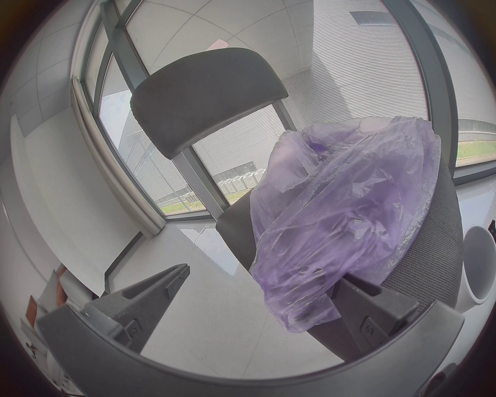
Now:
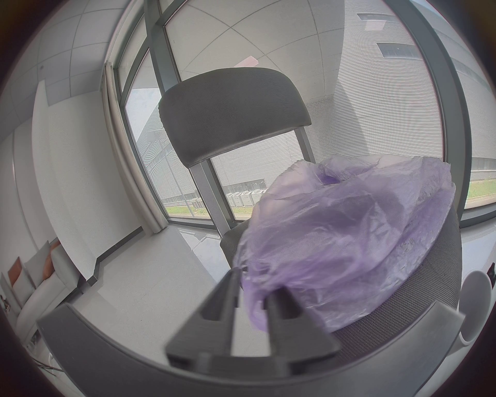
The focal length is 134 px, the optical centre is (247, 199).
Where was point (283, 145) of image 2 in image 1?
[266, 123]
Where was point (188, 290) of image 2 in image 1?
[197, 283]
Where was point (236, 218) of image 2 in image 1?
[231, 203]
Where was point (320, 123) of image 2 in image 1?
[300, 96]
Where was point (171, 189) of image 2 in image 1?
[162, 188]
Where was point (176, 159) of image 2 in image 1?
[160, 157]
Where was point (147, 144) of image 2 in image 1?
[129, 148]
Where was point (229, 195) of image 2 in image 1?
[220, 183]
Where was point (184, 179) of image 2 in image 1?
[172, 176]
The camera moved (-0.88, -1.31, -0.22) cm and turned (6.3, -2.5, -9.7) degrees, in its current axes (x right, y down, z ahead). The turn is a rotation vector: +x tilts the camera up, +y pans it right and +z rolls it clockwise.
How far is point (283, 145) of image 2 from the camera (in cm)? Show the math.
Match in image 1: (266, 123)
Lens distortion: too large to triangulate
Depth ~ 64.3 cm
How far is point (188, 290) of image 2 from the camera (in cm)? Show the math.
Match in image 1: (197, 283)
Lens distortion: too large to triangulate
Depth ~ 65.8 cm
